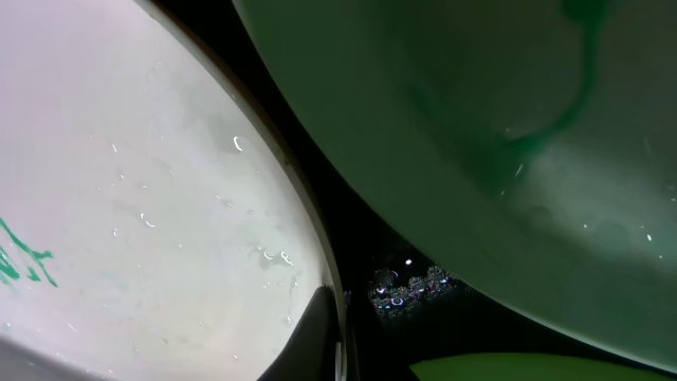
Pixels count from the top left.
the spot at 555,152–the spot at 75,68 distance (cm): 10
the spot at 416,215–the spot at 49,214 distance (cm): 10
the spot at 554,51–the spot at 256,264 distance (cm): 8
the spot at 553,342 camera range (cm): 9
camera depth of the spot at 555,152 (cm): 7
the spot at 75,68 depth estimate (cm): 7
